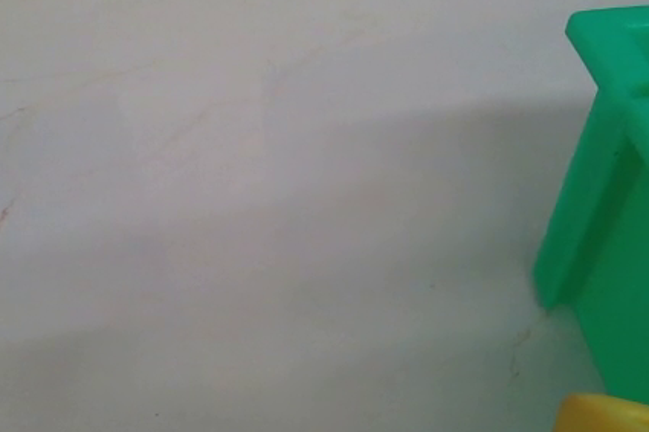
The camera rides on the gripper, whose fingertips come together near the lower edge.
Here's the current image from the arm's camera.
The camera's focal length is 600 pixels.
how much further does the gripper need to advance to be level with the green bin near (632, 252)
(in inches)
2.1 in.
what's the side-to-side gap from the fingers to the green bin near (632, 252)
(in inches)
Right 3.6 in.
